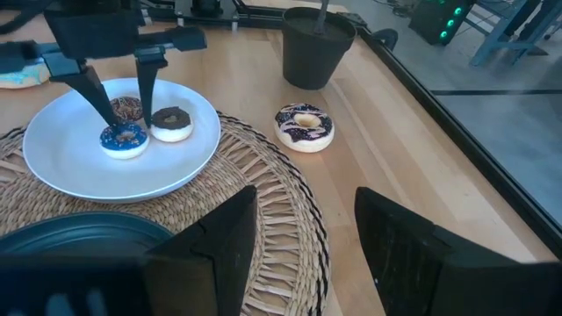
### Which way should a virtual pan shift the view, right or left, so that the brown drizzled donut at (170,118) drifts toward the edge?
right

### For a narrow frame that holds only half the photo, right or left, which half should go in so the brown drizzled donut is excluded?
right

